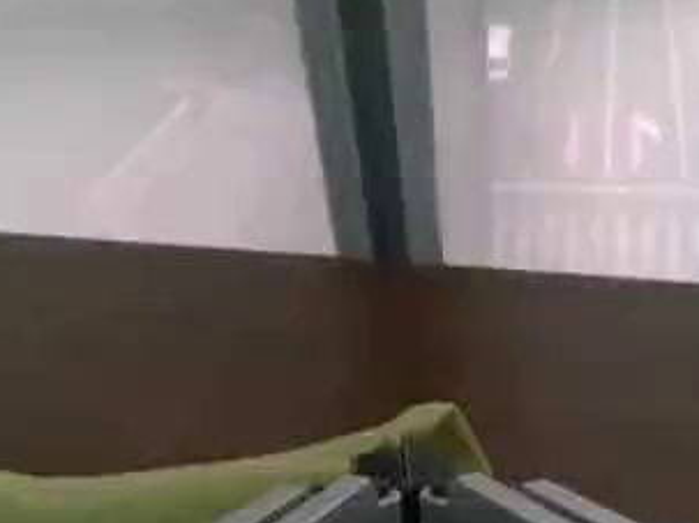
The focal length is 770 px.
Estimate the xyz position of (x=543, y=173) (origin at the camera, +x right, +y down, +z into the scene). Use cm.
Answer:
(18.2, -8.2, 71.5)

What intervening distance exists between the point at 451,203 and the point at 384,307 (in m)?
0.319

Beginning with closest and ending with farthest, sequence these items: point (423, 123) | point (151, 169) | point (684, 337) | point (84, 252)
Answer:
1. point (684, 337)
2. point (84, 252)
3. point (423, 123)
4. point (151, 169)

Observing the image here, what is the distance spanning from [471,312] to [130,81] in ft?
1.568

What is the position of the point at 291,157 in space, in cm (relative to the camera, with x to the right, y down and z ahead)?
(-5.7, -10.3, 76.7)

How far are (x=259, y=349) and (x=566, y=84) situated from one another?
1.264 ft

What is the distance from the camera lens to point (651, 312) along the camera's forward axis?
43.1 cm

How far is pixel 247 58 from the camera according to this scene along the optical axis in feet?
2.362

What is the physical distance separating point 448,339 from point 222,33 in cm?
41.5

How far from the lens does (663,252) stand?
72.8 centimetres

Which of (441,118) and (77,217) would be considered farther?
(77,217)

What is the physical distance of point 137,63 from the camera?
753mm

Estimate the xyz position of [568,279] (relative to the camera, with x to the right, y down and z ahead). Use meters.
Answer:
(0.134, 0.011, 0.463)

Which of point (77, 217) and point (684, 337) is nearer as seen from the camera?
point (684, 337)

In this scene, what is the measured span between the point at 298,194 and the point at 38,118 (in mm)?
294

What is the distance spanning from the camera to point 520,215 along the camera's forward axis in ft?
2.440

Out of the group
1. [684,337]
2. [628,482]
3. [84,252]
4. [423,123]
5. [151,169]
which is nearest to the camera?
[628,482]

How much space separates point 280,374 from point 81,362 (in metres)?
0.121

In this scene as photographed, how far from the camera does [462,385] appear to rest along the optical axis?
1.313 ft

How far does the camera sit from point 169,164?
0.807 meters

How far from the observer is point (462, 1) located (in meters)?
0.647

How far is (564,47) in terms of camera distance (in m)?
0.646

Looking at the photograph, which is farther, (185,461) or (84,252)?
(84,252)
